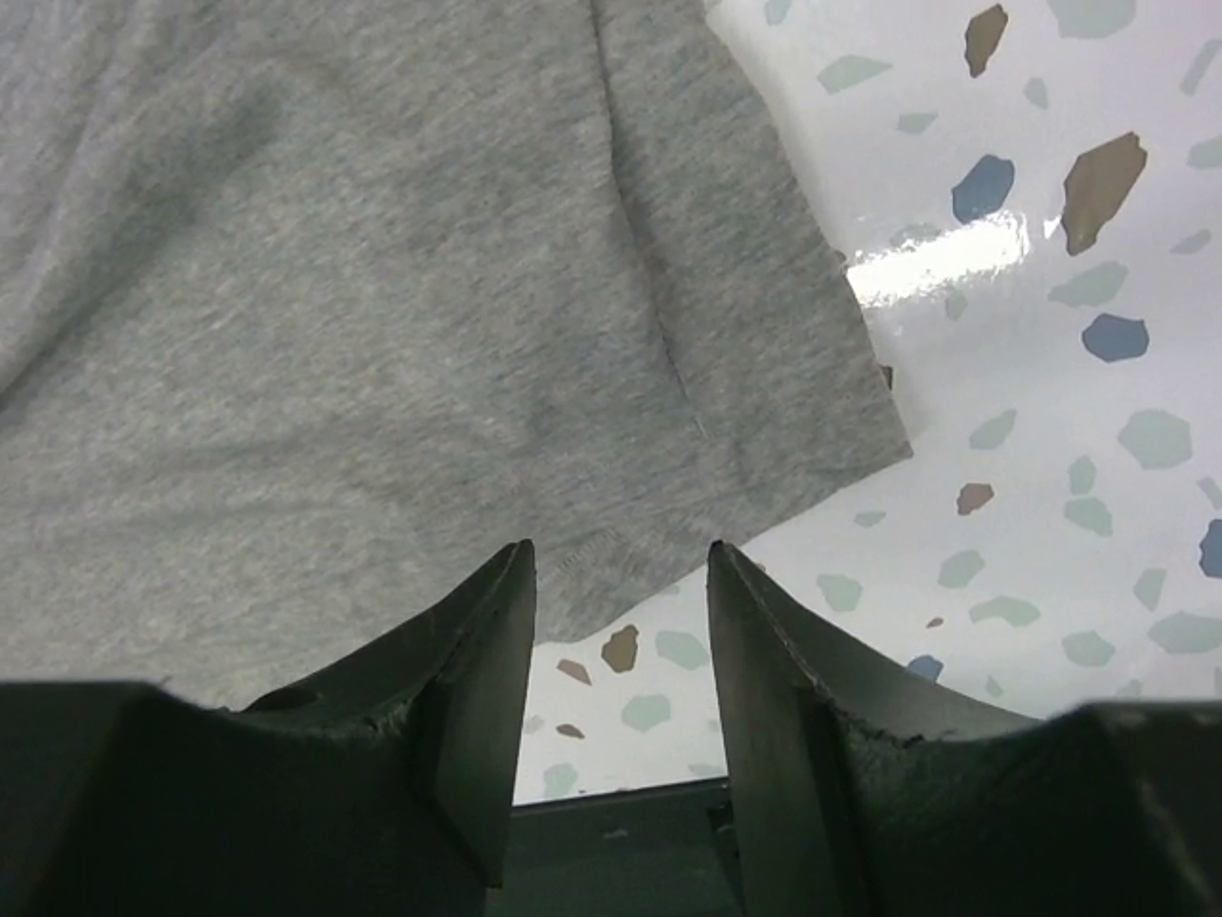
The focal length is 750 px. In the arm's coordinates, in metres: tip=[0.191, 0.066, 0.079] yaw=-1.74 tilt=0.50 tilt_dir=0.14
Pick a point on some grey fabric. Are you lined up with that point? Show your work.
Grey fabric: pixel (388, 291)
Going straight down, the gripper lands at: (662, 437)
Gap right in the image ≈ -0.074 m
Gap up in the image ≈ 0.040 m
Image right, in the arm's axes = (cos(yaw), sin(yaw)) = (cos(-1.74), sin(-1.74)) = (-0.168, -0.986)
Image up, in the arm's axes = (-sin(yaw), cos(yaw)) = (0.986, -0.168)
Move = gap right * image right + gap up * image up = -0.074 * (-0.168, -0.986) + 0.040 * (0.986, -0.168) = (0.052, 0.066) m
Goal = tip + move = (0.191, 0.066) + (0.052, 0.066) = (0.243, 0.132) m
Distance to move = sqrt(0.052^2 + 0.066^2) = 0.084 m
Lined up (within 0.02 m)? 0.084 >= 0.02, so no
